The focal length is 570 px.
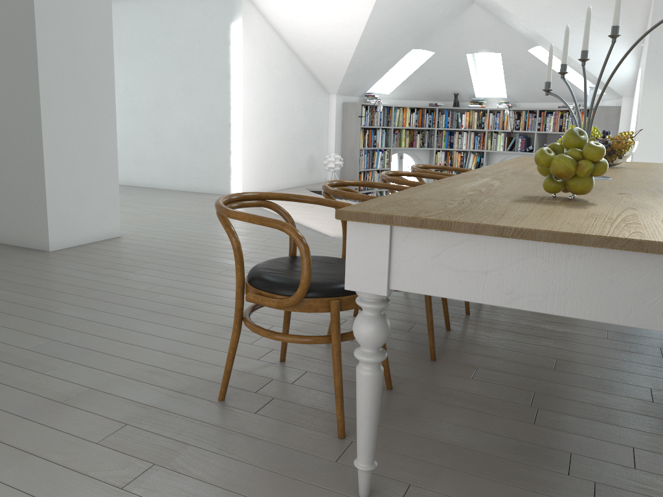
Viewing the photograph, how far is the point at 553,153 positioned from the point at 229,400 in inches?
54.7

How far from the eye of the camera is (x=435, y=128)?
10834 millimetres

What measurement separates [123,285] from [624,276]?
2.97 meters

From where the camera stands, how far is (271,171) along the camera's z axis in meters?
8.29

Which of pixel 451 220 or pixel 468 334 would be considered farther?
pixel 468 334

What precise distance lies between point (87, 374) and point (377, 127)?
338 inches

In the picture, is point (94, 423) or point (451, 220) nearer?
point (451, 220)

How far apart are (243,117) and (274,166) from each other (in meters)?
1.06

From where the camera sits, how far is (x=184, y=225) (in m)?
5.47

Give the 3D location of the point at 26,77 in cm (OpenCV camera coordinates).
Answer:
(-218, -109, 409)

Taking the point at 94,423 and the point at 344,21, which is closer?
the point at 94,423

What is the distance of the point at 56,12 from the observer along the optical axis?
4.11m

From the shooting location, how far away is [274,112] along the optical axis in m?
8.20

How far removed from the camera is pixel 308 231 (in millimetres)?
5344

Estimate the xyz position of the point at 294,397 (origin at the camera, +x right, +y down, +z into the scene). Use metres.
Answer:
(-0.14, 0.62, 2.13)

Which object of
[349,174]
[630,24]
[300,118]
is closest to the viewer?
[630,24]

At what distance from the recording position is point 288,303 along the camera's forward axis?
71.6 inches

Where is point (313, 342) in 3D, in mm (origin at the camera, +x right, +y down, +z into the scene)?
(-58, 359, 1862)

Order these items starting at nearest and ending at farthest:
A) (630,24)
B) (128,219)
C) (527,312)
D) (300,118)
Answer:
(527,312) → (128,219) → (630,24) → (300,118)

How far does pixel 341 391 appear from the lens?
73.1 inches

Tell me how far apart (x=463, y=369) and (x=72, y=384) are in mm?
1561

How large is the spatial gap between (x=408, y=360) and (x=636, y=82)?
646cm

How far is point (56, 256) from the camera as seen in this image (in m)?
4.13
